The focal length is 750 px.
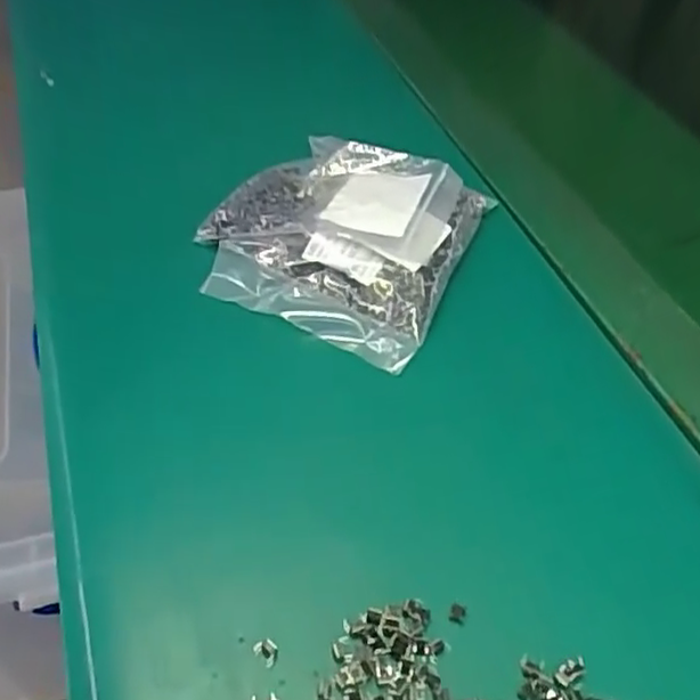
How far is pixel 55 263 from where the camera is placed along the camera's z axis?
104.6cm

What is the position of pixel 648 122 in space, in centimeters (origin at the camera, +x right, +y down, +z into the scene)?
(43.4, -33.1, 108.8)

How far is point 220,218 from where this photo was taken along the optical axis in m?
0.453

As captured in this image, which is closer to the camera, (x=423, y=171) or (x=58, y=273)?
(x=423, y=171)

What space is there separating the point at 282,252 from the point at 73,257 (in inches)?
26.73

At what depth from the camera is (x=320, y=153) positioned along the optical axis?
0.512 metres

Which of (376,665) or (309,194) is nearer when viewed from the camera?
(376,665)

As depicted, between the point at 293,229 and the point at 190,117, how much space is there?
14.07 inches

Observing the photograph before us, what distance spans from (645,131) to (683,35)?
0.131m

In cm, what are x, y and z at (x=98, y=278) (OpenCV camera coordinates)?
(-34.3, -9.7, 101.9)

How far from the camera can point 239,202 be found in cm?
46.1

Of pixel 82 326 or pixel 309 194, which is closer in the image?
pixel 309 194

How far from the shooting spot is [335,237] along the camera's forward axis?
1.387 ft

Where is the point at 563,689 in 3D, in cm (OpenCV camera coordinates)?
(8.1, 12.9, 28.4)

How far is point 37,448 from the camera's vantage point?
0.757 metres

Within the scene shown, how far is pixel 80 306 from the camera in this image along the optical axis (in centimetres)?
104.5

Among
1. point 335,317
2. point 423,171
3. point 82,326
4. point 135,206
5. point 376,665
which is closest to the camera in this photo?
point 376,665

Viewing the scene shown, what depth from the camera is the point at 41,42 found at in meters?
0.830

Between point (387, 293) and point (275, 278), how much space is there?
6.5cm

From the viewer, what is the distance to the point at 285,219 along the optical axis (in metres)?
0.434

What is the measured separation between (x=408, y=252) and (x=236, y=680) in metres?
0.240

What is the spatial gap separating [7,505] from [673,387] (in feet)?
2.034

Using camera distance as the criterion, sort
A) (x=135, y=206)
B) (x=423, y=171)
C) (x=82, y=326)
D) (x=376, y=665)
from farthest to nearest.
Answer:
(x=82, y=326) → (x=135, y=206) → (x=423, y=171) → (x=376, y=665)
